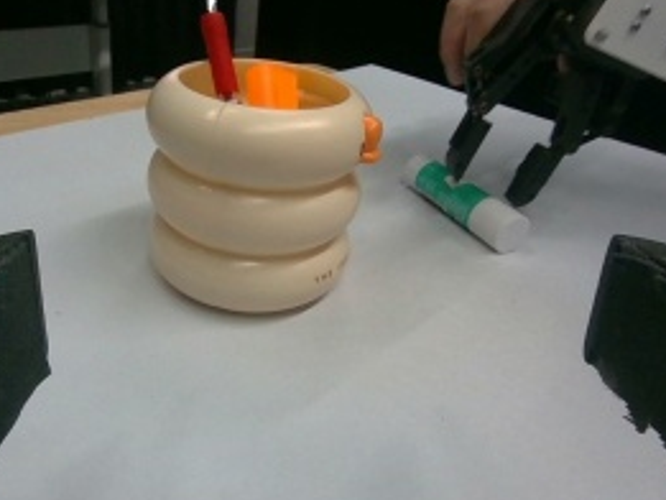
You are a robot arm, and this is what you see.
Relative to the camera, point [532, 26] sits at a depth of 12.5in.
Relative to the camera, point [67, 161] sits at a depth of 14.3in.
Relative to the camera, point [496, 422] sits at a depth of 9.3in.
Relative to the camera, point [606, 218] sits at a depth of 16.7in.
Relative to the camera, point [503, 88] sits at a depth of 13.2in.
